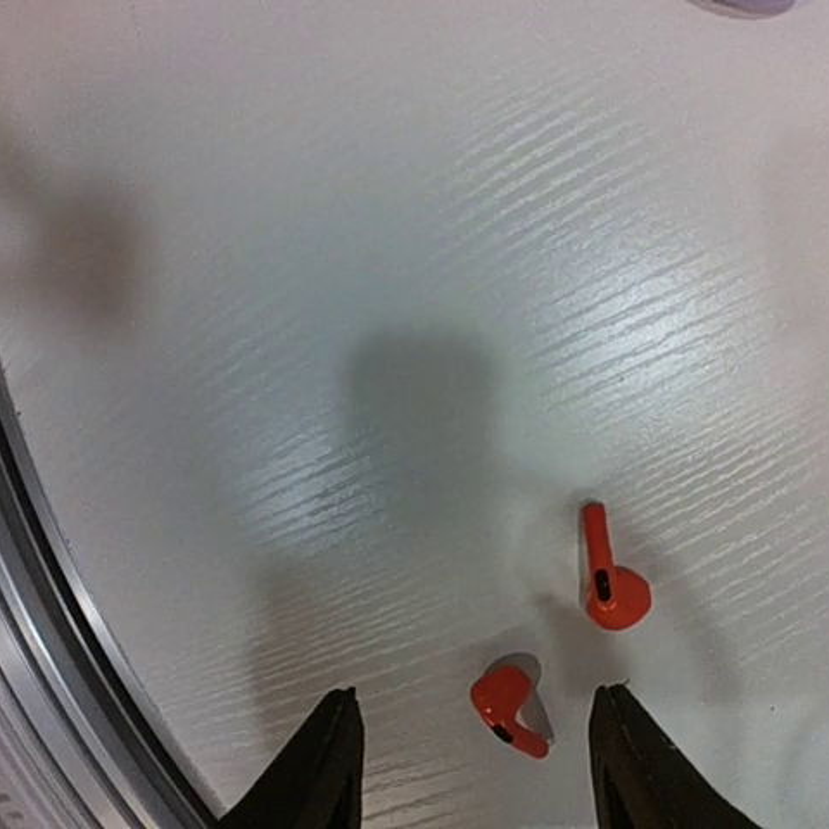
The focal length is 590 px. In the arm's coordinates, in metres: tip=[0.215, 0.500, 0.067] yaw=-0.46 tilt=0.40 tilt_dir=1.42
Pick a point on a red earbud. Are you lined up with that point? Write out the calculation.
Red earbud: pixel (498, 695)
Going straight down, the gripper lands at: (501, 604)
Error right in the picture ≈ -0.001 m
Error up in the picture ≈ -0.023 m
Picture right, in the arm's axes = (cos(yaw), sin(yaw)) = (cos(-0.46), sin(-0.46)) = (0.896, -0.444)
Picture up, in the arm's axes = (-sin(yaw), cos(yaw)) = (0.444, 0.896)
Move = error right · picture right + error up · picture up = -0.001 · (0.896, -0.444) + (-0.023) · (0.444, 0.896) = (-0.011, -0.020) m
Goal = tip + move = (0.215, 0.500) + (-0.011, -0.020) = (0.204, 0.480) m
Length of the move = √((-0.011)² + (-0.020)²) = 0.023 m
Lined up (within 0.02 m)? 0.023 ≥ 0.02, so no
